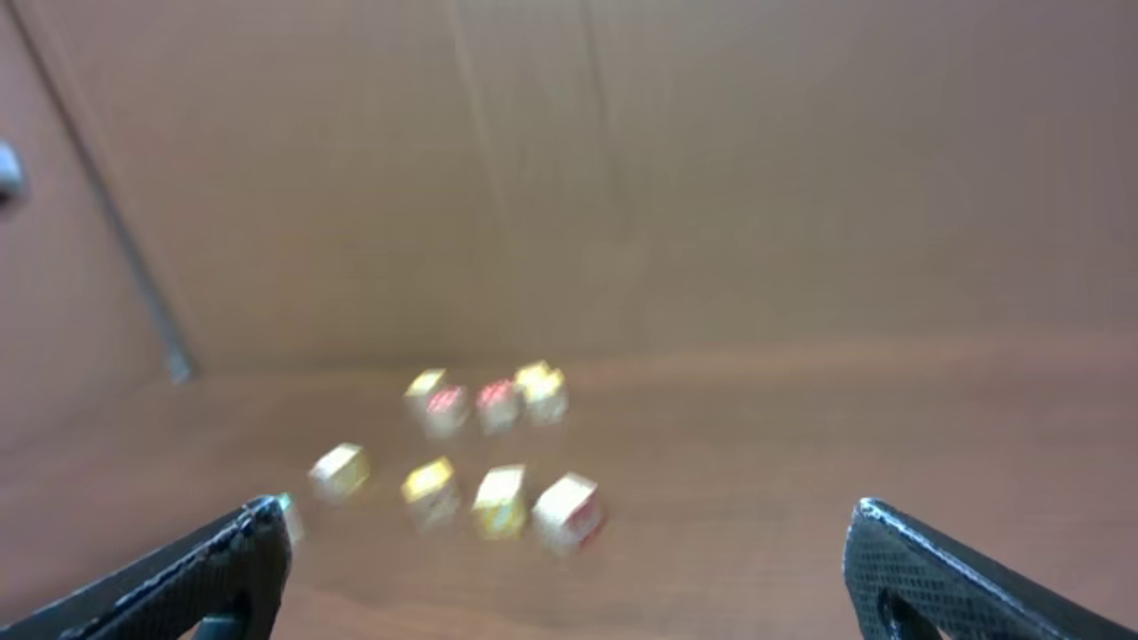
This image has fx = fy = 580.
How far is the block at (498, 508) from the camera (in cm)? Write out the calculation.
Real span ≈ 5.0 cm
Endpoints: (496, 468), (500, 538)
Span in the image = √((500 - 496)² + (538 - 468)²) = 70 px
Distance from the camera = focal length × real span / span in the image = 580 × 5.0 / 70 = 41.4 cm
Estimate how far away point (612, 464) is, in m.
0.466
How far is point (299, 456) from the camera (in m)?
0.603
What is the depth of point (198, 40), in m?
0.719
